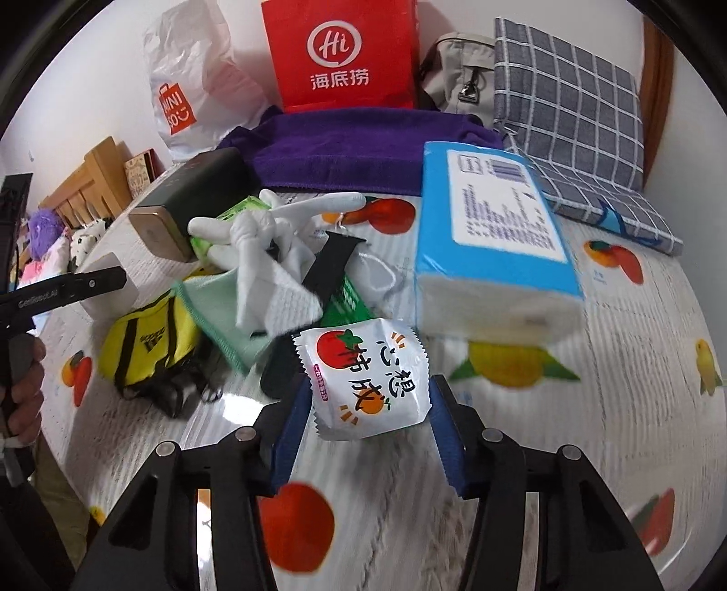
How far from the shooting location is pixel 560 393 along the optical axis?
133 millimetres

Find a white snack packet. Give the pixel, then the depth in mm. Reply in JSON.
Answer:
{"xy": [368, 378], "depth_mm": 122}

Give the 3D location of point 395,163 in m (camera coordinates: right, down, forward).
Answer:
(0.024, -0.135, 0.233)

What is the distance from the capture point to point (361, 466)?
0.124 m

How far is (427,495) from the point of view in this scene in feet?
0.368

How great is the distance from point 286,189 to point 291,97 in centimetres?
24.8

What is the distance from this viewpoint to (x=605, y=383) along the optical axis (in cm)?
13.1

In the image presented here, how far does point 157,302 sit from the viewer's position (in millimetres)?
173

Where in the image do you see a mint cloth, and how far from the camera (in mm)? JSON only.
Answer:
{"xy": [214, 318], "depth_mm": 143}

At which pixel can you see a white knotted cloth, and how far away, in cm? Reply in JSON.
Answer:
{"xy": [263, 255], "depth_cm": 15.9}

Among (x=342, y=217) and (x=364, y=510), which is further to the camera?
(x=342, y=217)

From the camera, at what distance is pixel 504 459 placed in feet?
0.202

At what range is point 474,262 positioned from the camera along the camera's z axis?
0.121m

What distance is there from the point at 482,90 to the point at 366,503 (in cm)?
48.1

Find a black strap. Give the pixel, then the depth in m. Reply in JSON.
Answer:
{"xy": [331, 259], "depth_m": 0.191}

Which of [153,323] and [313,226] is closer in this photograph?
[153,323]

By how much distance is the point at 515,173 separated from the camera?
0.551 ft

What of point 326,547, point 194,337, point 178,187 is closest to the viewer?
point 326,547

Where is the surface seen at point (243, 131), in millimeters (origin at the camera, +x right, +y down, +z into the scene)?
(-190, -268, 329)

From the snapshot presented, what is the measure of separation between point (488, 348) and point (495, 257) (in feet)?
0.197

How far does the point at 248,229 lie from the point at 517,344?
0.181 metres

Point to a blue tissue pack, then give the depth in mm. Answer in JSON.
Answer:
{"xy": [491, 237], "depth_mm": 129}

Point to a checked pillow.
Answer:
(572, 109)
